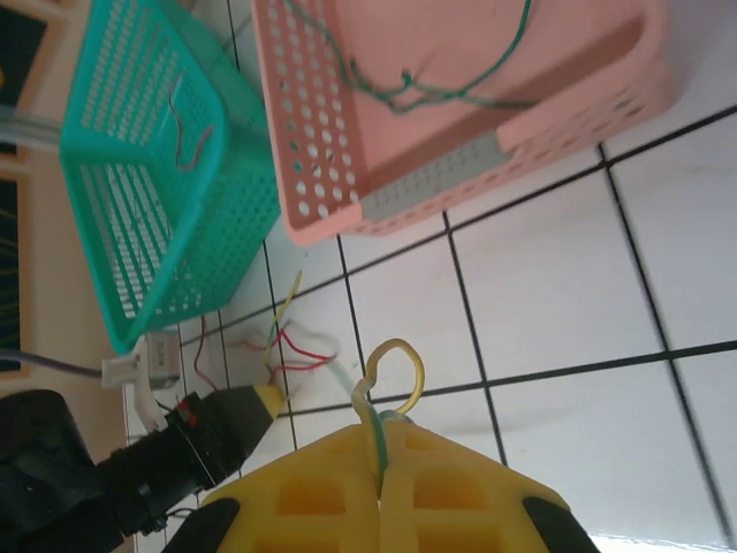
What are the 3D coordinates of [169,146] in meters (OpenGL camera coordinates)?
(-0.256, 0.173, -0.584)

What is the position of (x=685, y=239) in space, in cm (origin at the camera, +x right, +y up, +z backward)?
(14.9, 2.0, -21.1)

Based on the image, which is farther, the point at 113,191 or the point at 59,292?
the point at 59,292

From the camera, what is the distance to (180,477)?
32.2 cm

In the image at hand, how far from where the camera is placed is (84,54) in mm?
506

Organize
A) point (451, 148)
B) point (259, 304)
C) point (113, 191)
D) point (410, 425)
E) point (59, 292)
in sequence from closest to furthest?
point (410, 425)
point (451, 148)
point (259, 304)
point (113, 191)
point (59, 292)

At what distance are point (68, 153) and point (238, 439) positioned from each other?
440 mm

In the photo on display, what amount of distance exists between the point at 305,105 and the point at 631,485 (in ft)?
0.983

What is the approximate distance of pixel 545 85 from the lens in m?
0.254

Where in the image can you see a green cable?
[458, 93]

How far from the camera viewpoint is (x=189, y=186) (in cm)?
54.2

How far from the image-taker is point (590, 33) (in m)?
0.239

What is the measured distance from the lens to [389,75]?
33.2 cm

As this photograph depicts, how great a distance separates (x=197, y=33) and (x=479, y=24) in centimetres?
30.4

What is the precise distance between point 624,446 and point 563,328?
2.54 inches

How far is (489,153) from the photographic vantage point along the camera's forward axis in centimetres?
19.1

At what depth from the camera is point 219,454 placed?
32.9 cm

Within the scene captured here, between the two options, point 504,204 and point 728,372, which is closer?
point 728,372
